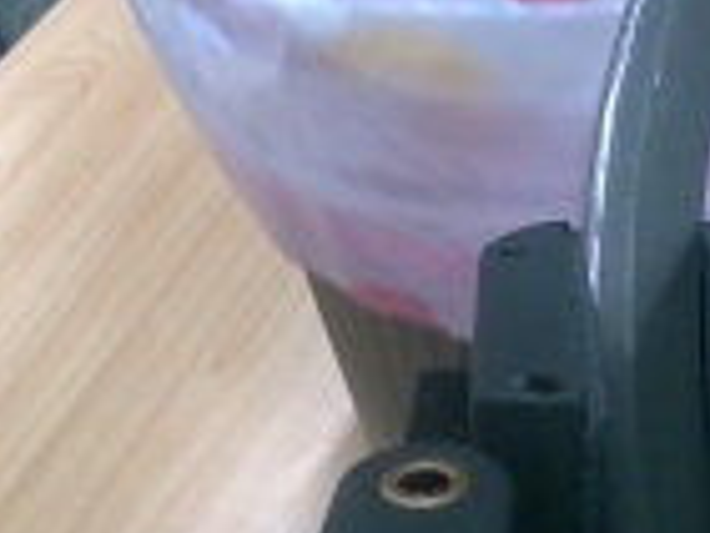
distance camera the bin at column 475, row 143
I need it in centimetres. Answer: Maybe 18.5 cm.
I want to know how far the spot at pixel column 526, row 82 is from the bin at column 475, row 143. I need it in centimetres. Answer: Estimated: 1.5 cm.
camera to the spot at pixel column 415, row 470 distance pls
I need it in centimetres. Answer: Around 7.4 cm.
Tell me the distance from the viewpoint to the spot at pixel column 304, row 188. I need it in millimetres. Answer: The camera is 209 mm from the spot at pixel column 304, row 188.
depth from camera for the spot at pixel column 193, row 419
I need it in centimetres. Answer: It's 50.0 cm away.
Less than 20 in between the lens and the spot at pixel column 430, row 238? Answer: Yes
